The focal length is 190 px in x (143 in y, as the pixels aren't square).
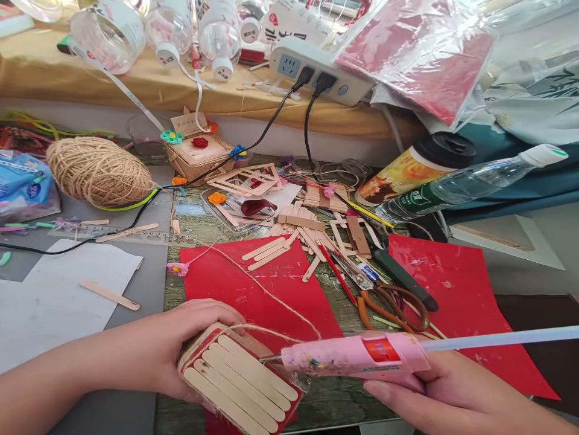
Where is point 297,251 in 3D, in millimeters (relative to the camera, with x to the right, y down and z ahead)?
(12, 81, 351)

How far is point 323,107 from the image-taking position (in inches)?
13.63

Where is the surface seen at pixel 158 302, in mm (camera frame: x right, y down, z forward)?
(-177, 156, 222)

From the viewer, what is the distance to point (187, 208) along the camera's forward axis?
31.7cm

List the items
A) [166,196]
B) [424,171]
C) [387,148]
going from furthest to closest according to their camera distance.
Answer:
[387,148]
[424,171]
[166,196]

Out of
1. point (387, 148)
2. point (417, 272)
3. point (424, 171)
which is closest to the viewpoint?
point (424, 171)

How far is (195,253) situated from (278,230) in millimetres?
157

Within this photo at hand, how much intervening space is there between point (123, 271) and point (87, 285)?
4.8 centimetres

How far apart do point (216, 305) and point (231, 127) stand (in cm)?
43.0

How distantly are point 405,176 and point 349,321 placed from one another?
33.2 centimetres

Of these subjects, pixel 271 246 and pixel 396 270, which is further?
pixel 396 270

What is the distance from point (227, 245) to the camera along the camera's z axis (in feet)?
0.996

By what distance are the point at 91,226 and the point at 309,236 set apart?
36.5 cm

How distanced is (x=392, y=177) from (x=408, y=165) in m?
0.032

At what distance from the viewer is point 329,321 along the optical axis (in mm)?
310

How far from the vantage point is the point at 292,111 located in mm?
335

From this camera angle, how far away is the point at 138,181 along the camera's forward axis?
0.234m

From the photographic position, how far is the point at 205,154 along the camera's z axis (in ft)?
1.018

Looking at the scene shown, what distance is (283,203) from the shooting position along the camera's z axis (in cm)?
39.2

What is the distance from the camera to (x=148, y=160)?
0.327 metres

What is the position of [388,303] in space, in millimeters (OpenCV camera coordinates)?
(158, 191, 368)

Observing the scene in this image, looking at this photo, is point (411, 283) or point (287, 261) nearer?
point (287, 261)

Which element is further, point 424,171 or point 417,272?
point 417,272
